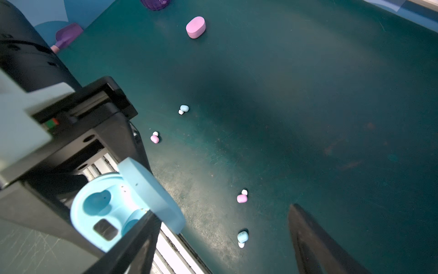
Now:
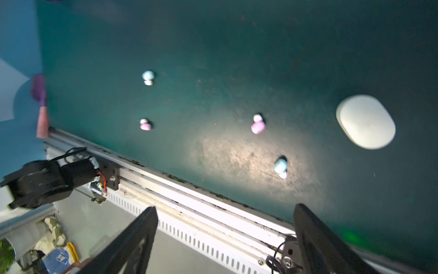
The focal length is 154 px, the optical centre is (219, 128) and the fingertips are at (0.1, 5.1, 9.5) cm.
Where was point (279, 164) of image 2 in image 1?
[243, 235]
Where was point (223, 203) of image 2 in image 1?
[179, 243]
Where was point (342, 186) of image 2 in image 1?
out of view
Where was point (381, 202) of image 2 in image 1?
out of view
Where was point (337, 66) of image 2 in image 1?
[302, 192]
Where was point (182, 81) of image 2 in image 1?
[206, 131]
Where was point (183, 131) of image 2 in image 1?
[183, 163]
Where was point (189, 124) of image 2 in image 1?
[191, 162]
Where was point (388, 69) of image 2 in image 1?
[323, 212]
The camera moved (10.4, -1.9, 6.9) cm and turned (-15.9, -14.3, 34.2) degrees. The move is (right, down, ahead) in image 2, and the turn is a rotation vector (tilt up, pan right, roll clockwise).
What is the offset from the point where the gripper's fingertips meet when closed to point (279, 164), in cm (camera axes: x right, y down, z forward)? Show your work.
Same point in image 1: (243, 235)
Lens distortion: small, but non-square pixels can throw off triangulation
Estimated depth ≈ 23.4 cm
Right of the camera ≈ 9.2 cm
Down from the camera ≈ 5.1 cm
Offset = (right, down, depth) − fingertips = (9.2, 5.1, 23.4) − (0.1, 5.1, 9.5) = (9.1, 0.0, 13.9) cm
Between the fingers? no
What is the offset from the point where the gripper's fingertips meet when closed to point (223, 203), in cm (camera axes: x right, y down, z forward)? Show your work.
Same point in image 1: (179, 243)
Lens distortion: small, but non-square pixels can throw off triangulation
Estimated depth ≈ 29.3 cm
Right of the camera ≈ 0.8 cm
Down from the camera ≈ 13.3 cm
Offset = (right, down, depth) − fingertips = (0.8, 13.3, 29.3) − (0.1, 5.1, 9.5) = (0.7, 8.2, 19.8) cm
Between the fingers? no
